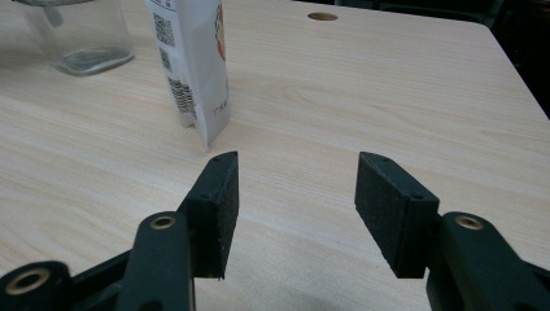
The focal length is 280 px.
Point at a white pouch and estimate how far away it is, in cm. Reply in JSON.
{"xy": [188, 20], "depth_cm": 14.4}
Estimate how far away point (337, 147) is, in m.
0.20
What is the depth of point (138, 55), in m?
0.32
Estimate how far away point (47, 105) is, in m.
0.23
